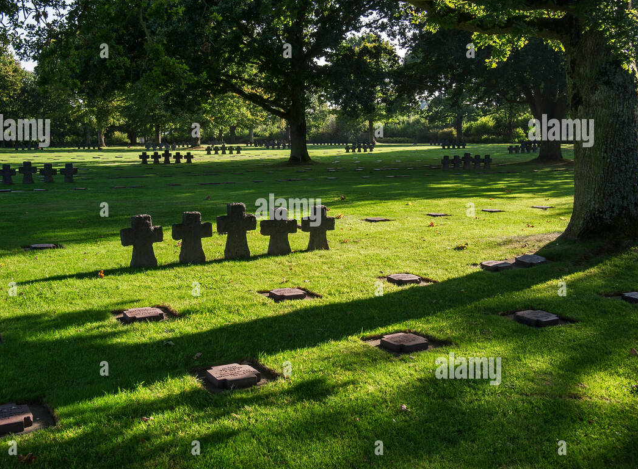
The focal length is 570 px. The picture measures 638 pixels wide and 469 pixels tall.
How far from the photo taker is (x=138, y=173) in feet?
95.7

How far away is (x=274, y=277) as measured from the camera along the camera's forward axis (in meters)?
8.06

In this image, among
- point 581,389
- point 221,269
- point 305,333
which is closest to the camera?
point 581,389

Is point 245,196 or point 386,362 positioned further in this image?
point 245,196

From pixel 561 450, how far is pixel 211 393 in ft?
7.98

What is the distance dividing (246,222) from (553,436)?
6245 mm

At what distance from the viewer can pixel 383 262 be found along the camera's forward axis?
9.07 metres

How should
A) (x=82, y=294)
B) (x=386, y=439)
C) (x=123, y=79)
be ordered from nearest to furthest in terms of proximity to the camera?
(x=386, y=439) → (x=82, y=294) → (x=123, y=79)

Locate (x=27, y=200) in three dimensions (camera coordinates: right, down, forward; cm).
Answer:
(-884, -103, 1686)

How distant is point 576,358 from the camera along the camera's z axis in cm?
516

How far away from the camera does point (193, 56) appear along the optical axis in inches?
1083

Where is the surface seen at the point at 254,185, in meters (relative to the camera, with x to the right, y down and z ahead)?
(-2.44, -1.84, 21.57)

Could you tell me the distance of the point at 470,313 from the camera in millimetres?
6509

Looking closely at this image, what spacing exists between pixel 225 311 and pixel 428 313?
2293 mm

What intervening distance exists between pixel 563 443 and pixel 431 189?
17.0m

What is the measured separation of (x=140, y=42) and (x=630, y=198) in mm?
19924

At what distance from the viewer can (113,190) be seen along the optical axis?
65.6 feet

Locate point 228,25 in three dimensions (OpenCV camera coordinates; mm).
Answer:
(-4366, -10009, 27228)

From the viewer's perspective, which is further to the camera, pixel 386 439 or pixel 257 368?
pixel 257 368

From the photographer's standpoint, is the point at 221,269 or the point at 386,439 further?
the point at 221,269

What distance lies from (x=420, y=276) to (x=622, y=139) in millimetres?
3811

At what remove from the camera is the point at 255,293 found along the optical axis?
286 inches

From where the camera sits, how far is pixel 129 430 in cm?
372
